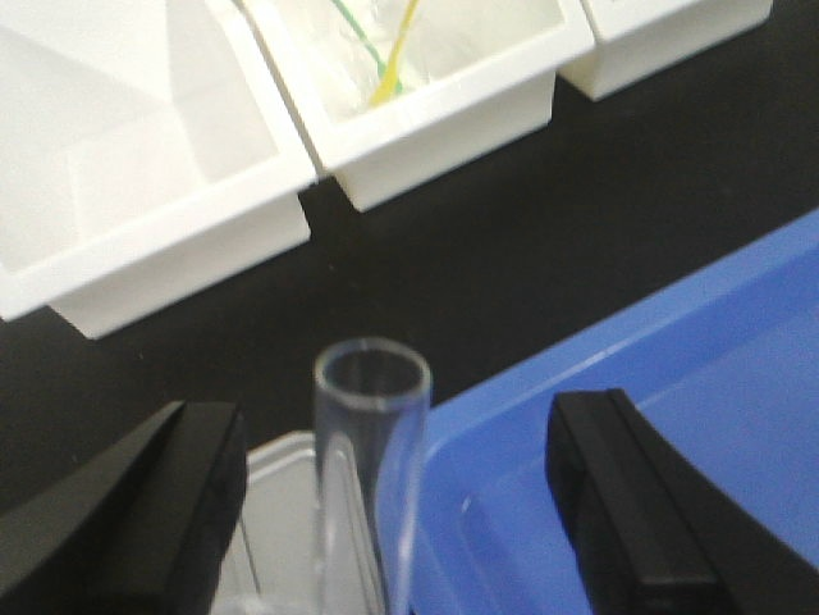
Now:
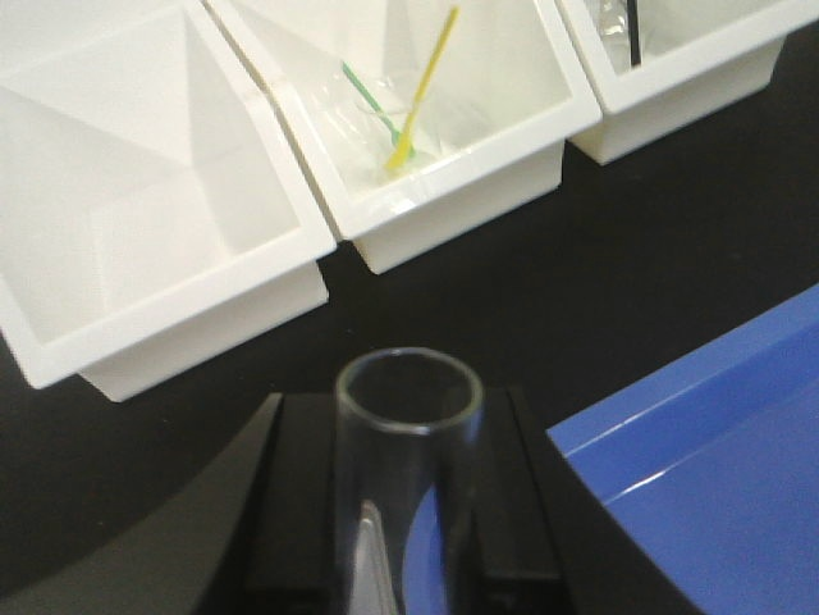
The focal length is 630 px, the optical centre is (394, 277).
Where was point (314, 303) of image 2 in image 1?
[295, 240]
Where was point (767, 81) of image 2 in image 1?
[766, 13]
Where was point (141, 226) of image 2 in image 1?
[117, 162]
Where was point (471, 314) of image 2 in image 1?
[456, 251]
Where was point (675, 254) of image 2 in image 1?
[666, 189]
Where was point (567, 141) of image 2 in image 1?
[558, 74]
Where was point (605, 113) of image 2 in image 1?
[599, 41]
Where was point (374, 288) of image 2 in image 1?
[357, 226]
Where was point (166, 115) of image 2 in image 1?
[142, 46]
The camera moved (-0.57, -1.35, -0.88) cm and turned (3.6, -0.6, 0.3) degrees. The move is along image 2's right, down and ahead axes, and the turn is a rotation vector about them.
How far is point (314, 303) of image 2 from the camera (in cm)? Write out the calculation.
Same point in image 1: (295, 240)
Lens distortion: small
Corrected for the turn = (295, 240) rotated by (-3.6, 0.6, -0.3) degrees = (302, 280)
Shift in y = 280 - 303 = -23 px
Pixels from centre = 280 - 277 = 3 px
Depth = (focal length * move down - pixels from centre * move ahead) / shift = (630 * (-1.35) - 3 * (-0.88)) / (-23) = (-850.5 - (-2.64)) / (-23) = -847.86 / (-23) = 36.9 cm
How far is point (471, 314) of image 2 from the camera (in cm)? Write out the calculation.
Same point in image 1: (456, 251)
Lens distortion: small
Corrected for the turn = (456, 251) rotated by (-3.6, 0.6, -0.3) degrees = (463, 290)
Shift in y = 290 - 314 = -24 px
Pixels from centre = 290 - 277 = 13 px
Depth = (focal length * move down - pixels from centre * move ahead) / shift = (630 * (-1.35) - 13 * (-0.88)) / (-24) = (-850.5 - (-11.44)) / (-24) = -839.06 / (-24) = 35.0 cm
